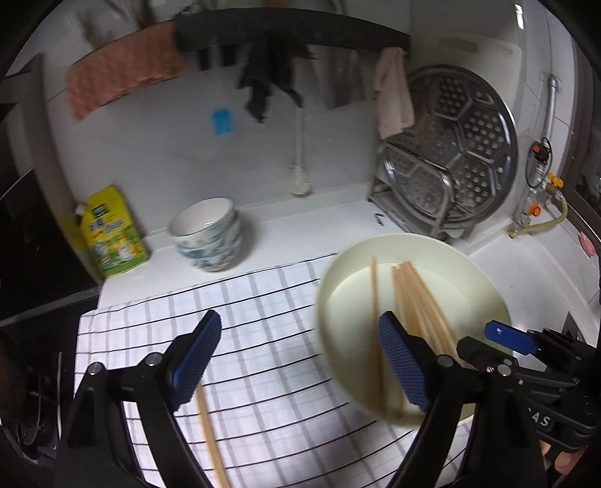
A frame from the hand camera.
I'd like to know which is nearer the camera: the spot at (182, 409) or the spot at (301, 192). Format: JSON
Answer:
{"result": "spot at (182, 409)"}
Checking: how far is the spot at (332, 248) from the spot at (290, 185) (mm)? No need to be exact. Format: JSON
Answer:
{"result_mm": 160}
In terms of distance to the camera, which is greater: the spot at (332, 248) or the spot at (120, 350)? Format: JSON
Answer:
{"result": "spot at (332, 248)"}
